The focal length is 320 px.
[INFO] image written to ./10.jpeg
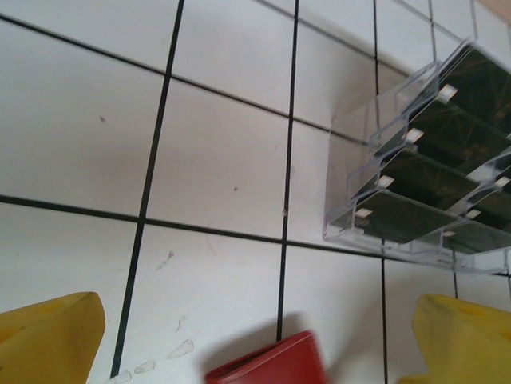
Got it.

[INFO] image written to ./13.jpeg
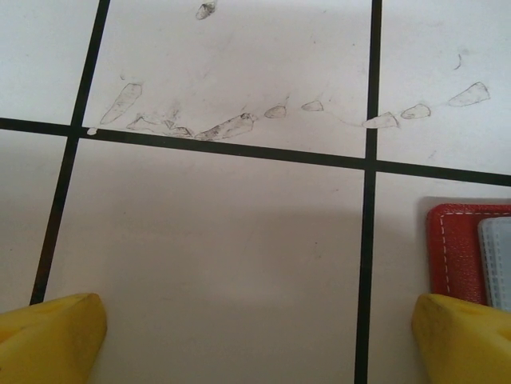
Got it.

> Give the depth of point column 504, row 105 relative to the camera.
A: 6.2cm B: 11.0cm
B
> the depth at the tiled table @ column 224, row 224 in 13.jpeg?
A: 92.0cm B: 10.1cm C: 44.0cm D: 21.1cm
B
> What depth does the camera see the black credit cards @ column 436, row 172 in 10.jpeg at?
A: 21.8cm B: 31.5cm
A
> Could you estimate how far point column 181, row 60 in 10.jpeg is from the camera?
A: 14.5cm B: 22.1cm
B
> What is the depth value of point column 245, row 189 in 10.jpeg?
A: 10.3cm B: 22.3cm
B
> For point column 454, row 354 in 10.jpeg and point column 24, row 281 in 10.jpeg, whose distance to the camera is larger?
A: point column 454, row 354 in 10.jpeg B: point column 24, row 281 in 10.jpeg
B
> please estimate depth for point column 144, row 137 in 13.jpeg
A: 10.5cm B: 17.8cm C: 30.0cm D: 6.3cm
A
